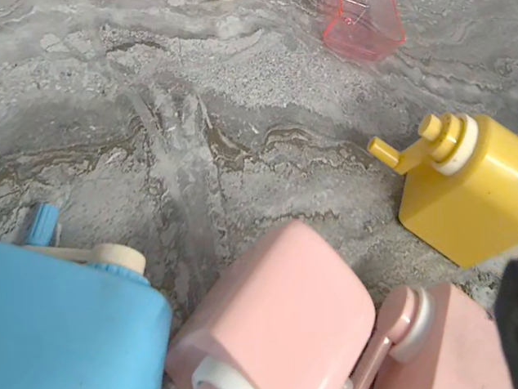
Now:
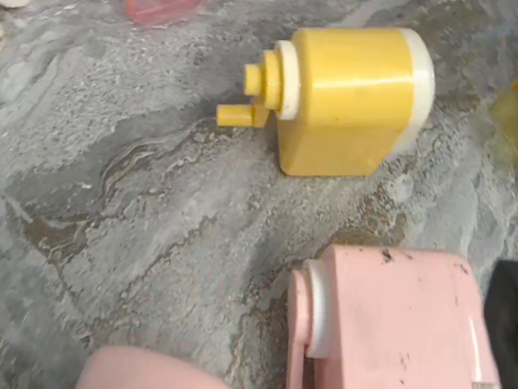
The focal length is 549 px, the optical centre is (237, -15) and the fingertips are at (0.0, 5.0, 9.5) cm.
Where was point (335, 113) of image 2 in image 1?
[490, 188]
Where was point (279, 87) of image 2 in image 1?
[455, 143]
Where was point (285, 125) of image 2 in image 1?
[431, 179]
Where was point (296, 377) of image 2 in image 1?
[375, 364]
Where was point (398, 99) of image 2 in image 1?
out of view
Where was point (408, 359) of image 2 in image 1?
out of view
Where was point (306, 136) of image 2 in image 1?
[449, 196]
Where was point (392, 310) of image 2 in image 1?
[485, 353]
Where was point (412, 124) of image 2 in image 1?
out of view
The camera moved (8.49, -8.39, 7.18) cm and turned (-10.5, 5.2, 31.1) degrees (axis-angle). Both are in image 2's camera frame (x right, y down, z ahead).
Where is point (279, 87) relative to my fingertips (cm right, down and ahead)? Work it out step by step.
Match in image 1: (455, 143)
Lens distortion: small
Corrected for the turn = (455, 143) rotated by (10.5, -5.2, -31.1) degrees = (420, -75)
Disparity in y = -75 - 87 = -162 px
Pixels from centre = -75 - (-15) = -60 px
Depth = (focal length * move down - pixels from centre * move ahead) / disparity = (549 * (-8.39) - (-60) * 7.18) / (-162) = (-4606.11 - (-430.8)) / (-162) = -4175.31 / (-162) = 25.8 cm
Right of the camera ~ 2.0 cm
Down from the camera ~ 4.5 cm
From the fingertips = (right, down, depth) - fingertips = (2.0, 4.5, 25.8) - (0.0, 5.0, 9.5) = (2.0, -0.5, 16.3) cm
Is that point where the fingertips would close? no
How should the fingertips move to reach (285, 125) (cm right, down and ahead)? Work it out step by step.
Match in image 1: (431, 179)
Lens distortion: small
Corrected for the turn = (431, 179) rotated by (10.5, -5.2, -31.1) degrees = (416, -34)
Disparity in y = -34 - 125 = -159 px
Pixels from centre = -34 - (-15) = -19 px
Depth = (focal length * move down - pixels from centre * move ahead) / disparity = (549 * (-8.39) - (-19) * 7.18) / (-159) = (-4606.11 - (-136.42)) / (-159) = -4469.69 / (-159) = 28.1 cm
Right of the camera ~ 2.5 cm
Down from the camera ~ 6.7 cm
From the fingertips = (right, down, depth) - fingertips = (2.5, 6.7, 28.1) - (0.0, 5.0, 9.5) = (2.5, 1.7, 18.6) cm
Is that point where the fingertips would close? no
